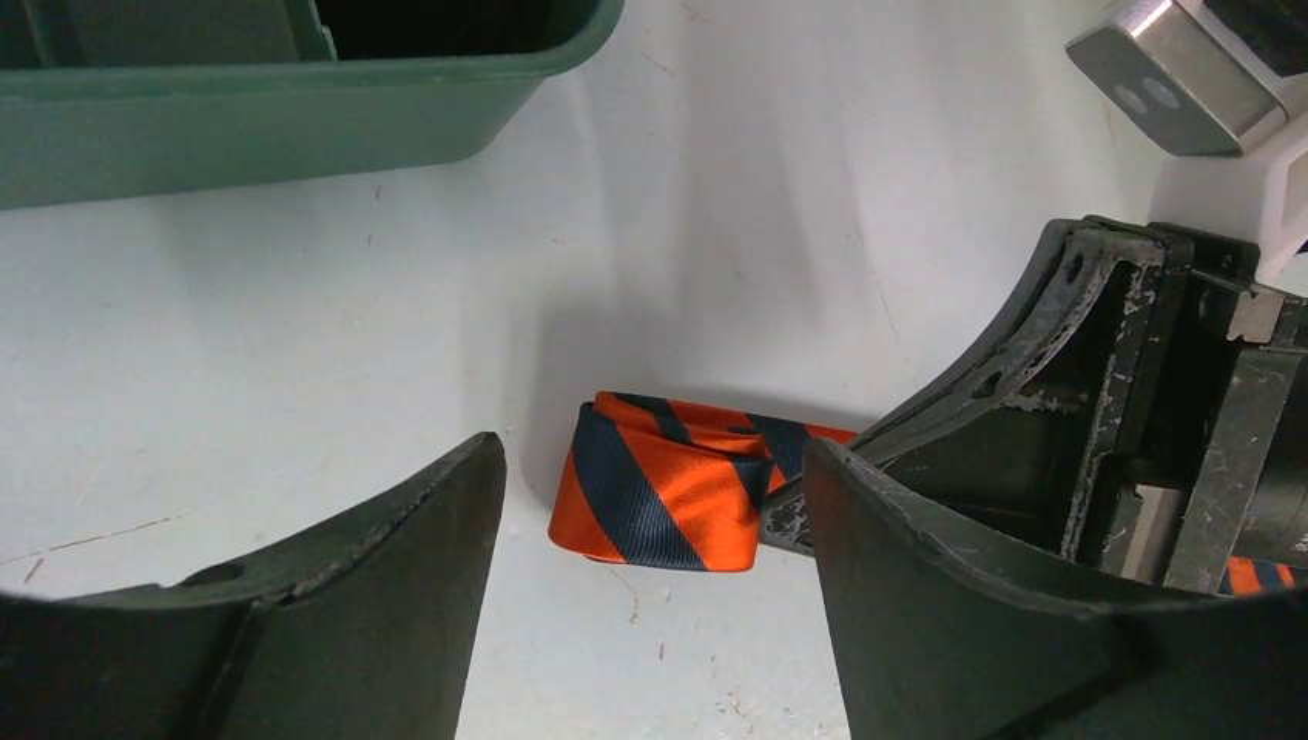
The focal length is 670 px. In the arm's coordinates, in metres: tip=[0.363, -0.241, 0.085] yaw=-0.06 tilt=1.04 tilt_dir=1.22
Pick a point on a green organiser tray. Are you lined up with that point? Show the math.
Green organiser tray: pixel (147, 111)
Going straight down, the gripper lands at: (569, 446)
Gap right in the picture ≈ -0.097 m
Gap up in the picture ≈ 0.062 m
Picture right, in the arm's axes = (cos(yaw), sin(yaw)) = (cos(-0.06), sin(-0.06)) = (0.998, -0.060)
Picture up, in the arm's axes = (-sin(yaw), cos(yaw)) = (0.060, 0.998)
Move = gap right × picture right + gap up × picture up = -0.097 × (0.998, -0.060) + 0.062 × (0.060, 0.998) = (-0.093, 0.068) m
New position = tip + move = (0.363, -0.241) + (-0.093, 0.068) = (0.270, -0.173) m
Length of the move = √((-0.093)² + 0.068²) = 0.115 m
Lined up (within 0.02 m)? 0.115 ≥ 0.02, so no
